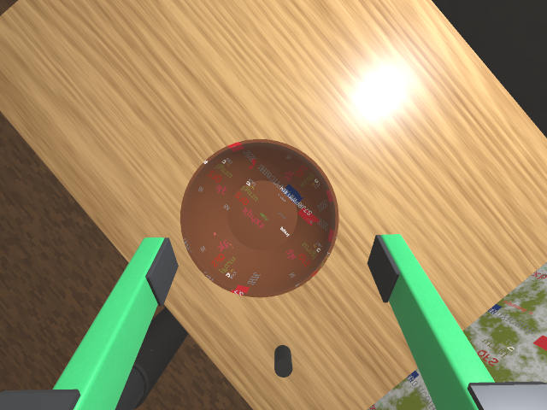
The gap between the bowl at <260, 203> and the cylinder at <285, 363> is 12.1 centimetres.
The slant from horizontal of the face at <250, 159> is 57 deg.
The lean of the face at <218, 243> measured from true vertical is 40 deg.
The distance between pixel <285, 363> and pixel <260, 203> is 25.6 centimetres.
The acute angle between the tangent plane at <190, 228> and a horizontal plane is 77 deg.
